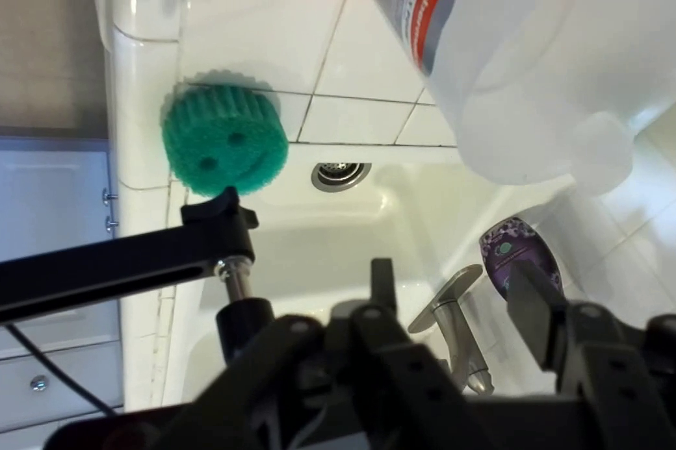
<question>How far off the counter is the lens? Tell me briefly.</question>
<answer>The lens's height over the counter is 12.8in.</answer>
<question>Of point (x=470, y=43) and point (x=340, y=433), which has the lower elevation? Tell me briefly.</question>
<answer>The one that's lower is point (x=470, y=43).</answer>
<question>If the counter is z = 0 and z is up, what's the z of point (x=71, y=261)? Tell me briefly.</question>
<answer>Relative to the counter, the height of point (x=71, y=261) is 6.8in.</answer>
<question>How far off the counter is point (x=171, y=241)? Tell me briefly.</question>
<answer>Relative to the counter, the height of point (x=171, y=241) is 6.8in.</answer>
